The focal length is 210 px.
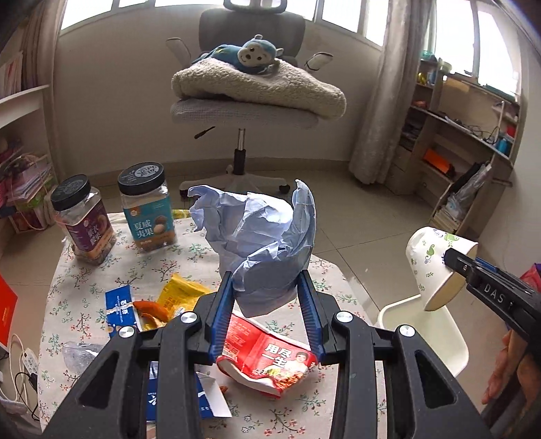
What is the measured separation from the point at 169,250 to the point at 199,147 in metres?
0.94

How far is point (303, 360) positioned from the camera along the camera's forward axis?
22.5 cm

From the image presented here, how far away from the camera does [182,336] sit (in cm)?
6.4

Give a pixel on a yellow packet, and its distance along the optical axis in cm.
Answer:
[177,293], 30.8 cm

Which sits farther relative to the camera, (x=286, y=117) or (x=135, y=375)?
(x=286, y=117)

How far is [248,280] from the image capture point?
0.12m

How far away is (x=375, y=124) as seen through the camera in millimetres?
1159

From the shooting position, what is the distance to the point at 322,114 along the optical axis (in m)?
0.61

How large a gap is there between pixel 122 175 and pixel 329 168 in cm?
144.9

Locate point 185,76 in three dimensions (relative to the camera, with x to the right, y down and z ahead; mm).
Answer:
(-244, -420, 482)

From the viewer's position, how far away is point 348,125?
54.67 inches

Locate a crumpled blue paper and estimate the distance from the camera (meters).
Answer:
(260, 238), 0.124 meters

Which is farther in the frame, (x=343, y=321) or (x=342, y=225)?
(x=342, y=225)

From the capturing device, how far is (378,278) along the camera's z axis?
0.76m

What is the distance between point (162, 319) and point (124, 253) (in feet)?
0.61

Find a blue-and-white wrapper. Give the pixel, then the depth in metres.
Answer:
(121, 307), 0.257 metres

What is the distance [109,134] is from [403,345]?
4.485ft

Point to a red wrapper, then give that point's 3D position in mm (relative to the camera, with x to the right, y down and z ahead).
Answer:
[271, 362], at (2, 180, 224)

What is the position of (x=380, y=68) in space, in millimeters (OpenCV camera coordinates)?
(723, -995, 985)

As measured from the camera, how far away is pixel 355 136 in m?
1.46
